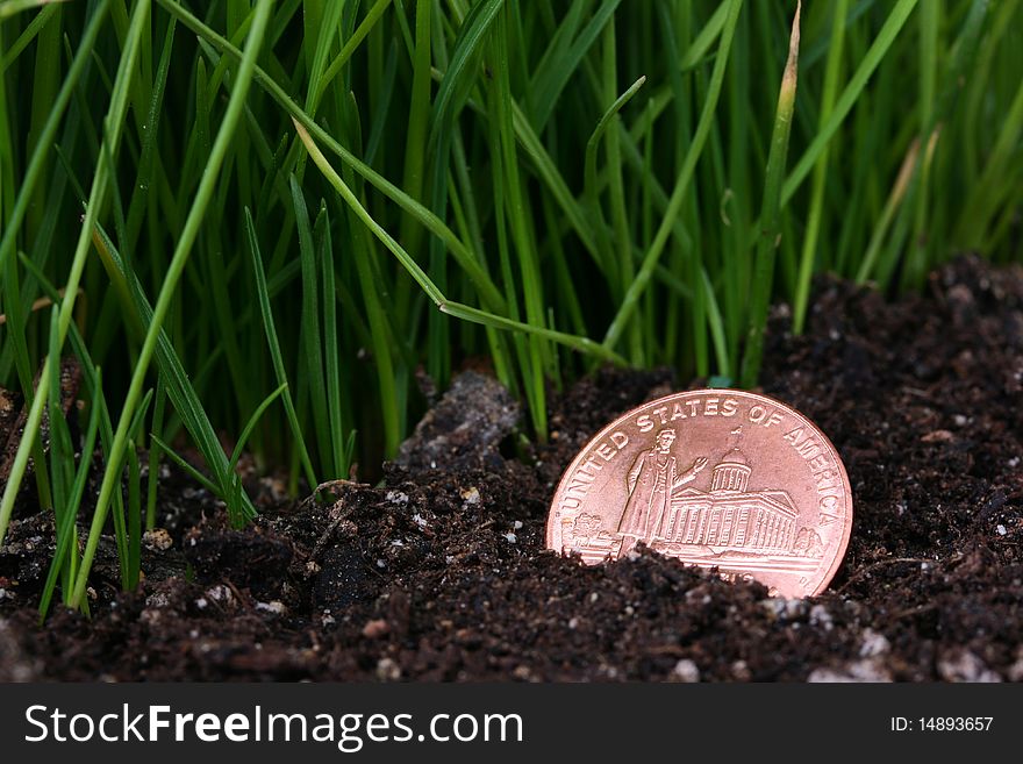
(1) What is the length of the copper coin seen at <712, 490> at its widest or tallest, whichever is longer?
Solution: The real-world length of the copper coin seen at <712, 490> comes to approximately 1.8 cm.
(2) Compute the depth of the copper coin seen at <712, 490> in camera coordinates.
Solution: From the viewpoint of this photo, the copper coin seen at <712, 490> is 9.3 cm away.
